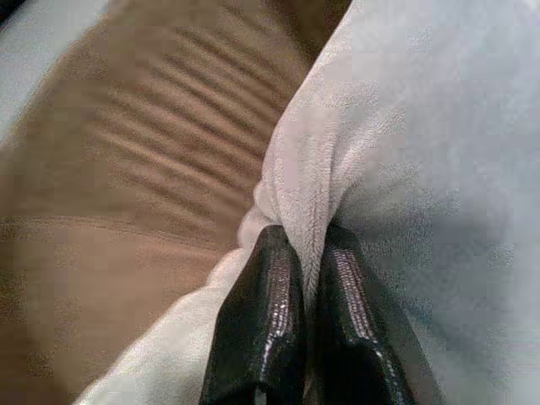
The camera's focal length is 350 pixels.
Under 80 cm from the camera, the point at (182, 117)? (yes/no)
Yes.
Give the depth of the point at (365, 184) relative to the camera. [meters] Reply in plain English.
The distance between the lens and the point at (365, 184) is 0.090 m.
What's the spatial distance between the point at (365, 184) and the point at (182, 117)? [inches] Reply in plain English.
The 3D distance between the point at (365, 184) and the point at (182, 117) comes to 15.8 in.
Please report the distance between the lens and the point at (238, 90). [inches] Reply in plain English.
The depth of the point at (238, 90) is 19.5 in.
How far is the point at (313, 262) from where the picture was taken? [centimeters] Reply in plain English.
The estimated depth of the point at (313, 262) from the camera is 7.6 cm.
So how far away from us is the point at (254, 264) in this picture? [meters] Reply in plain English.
In camera coordinates, the point at (254, 264) has a depth of 0.072 m.
